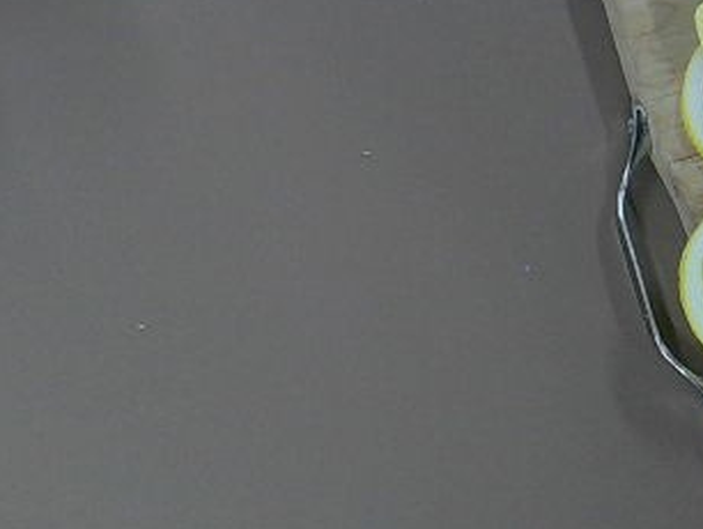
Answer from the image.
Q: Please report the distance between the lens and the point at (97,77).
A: About 15.4 in
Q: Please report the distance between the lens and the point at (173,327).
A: About 15.1 in
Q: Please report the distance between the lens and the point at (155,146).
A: About 15.3 in
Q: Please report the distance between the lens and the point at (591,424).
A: About 14.8 in
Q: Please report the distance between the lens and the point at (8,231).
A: About 15.3 in
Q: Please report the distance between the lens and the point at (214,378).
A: About 15.1 in
